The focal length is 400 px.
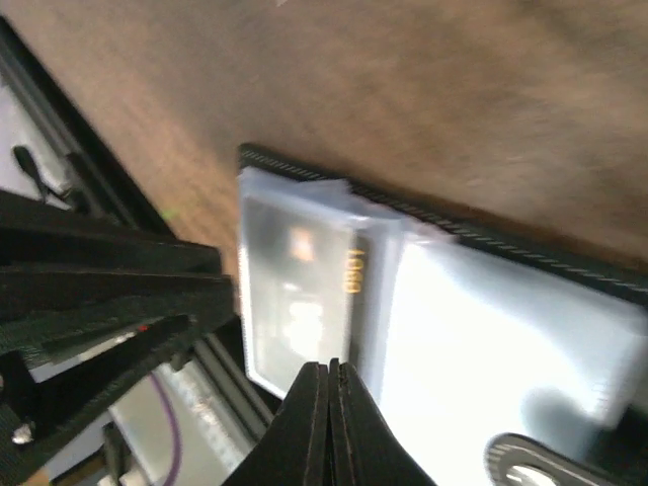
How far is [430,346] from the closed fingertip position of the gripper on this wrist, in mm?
36

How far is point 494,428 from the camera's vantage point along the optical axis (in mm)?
106

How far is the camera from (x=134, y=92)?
220mm

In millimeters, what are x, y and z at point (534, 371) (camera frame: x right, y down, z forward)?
(51, 31, 94)

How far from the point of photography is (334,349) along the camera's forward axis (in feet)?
0.44

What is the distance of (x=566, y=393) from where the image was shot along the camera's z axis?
9.0 cm

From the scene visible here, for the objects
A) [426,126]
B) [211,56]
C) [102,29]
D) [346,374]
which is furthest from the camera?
[102,29]

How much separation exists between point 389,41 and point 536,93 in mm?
41

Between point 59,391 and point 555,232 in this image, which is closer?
point 555,232

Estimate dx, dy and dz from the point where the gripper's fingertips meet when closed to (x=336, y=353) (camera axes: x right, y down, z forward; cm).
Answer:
(0.3, 0.4, 4.0)

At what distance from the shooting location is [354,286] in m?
0.12

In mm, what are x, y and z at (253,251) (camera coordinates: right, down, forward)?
(-26, 3, 150)

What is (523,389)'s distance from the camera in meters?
0.10

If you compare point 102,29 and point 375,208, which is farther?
point 102,29

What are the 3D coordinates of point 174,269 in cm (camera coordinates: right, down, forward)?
(-4.8, 0.9, 12.9)

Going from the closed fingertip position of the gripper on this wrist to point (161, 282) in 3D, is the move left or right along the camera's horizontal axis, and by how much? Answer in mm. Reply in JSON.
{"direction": "left", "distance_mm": 47}

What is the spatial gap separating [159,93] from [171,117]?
0.01m

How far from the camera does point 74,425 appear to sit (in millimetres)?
112

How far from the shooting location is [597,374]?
84mm

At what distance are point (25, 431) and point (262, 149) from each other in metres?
0.12

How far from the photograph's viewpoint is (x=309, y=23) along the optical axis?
0.400 feet

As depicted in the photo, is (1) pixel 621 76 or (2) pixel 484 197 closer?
(1) pixel 621 76

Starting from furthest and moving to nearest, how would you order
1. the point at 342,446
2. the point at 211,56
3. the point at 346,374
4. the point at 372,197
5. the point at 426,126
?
the point at 211,56
the point at 372,197
the point at 426,126
the point at 346,374
the point at 342,446

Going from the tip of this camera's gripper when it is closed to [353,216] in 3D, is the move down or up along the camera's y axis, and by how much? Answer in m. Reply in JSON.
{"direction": "up", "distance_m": 0.042}

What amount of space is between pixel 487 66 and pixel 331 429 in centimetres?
8.6

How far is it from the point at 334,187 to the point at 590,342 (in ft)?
0.27

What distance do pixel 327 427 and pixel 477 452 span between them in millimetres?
65
